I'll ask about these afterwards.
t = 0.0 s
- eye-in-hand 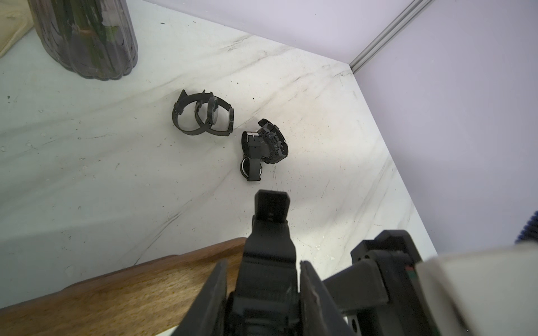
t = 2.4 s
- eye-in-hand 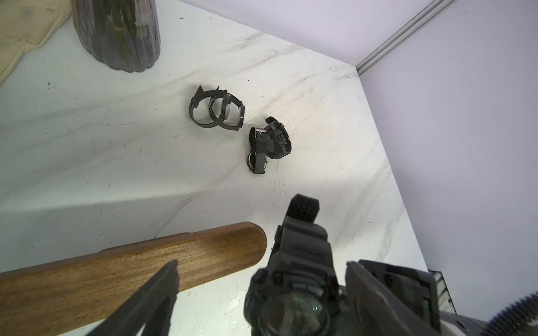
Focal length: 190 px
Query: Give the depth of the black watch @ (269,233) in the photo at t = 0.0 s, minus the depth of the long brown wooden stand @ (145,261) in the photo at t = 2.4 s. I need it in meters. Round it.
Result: -0.07 m.
